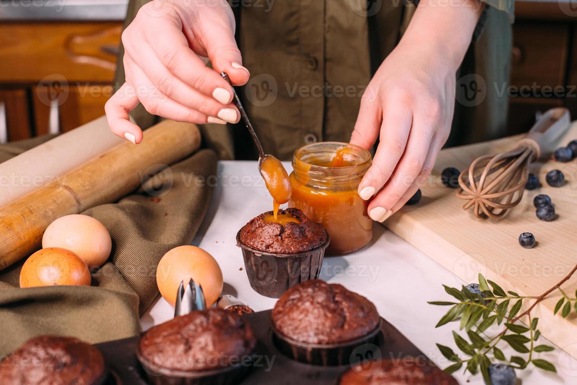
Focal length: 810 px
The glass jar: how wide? Side to side, the width of the glass jar is about 78 mm.
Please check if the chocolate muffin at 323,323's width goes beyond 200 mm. No
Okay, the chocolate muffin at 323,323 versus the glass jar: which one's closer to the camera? Of the chocolate muffin at 323,323 and the glass jar, nearest the camera position is the chocolate muffin.
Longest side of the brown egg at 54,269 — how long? The estimated length of the brown egg at 54,269 is 51 mm.
